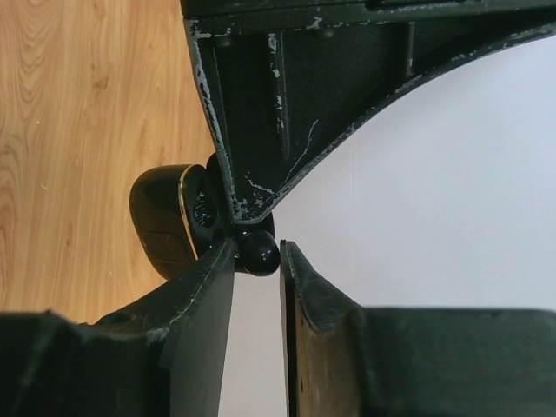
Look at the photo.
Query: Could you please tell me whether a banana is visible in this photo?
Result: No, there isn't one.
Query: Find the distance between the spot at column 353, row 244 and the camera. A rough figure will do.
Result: 21 inches.
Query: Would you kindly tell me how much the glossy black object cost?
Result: Sorry, the photo can't show its price.
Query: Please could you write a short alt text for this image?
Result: Dark gripper fingers close around a glossy black object, with a wood-grain surface and a plain pale area behind.
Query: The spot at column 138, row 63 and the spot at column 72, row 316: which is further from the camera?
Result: The spot at column 138, row 63.
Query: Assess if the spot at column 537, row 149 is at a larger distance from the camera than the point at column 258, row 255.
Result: Yes.
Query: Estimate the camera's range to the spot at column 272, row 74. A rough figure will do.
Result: 4 inches.
